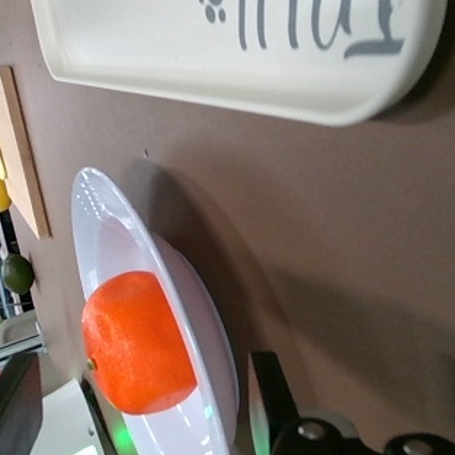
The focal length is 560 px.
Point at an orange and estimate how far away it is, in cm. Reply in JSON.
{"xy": [137, 352], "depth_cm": 27.0}
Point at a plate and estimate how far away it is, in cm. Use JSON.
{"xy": [182, 442], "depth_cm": 33.6}
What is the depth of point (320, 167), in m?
0.18
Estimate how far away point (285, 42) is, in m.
0.17
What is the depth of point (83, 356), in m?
0.76
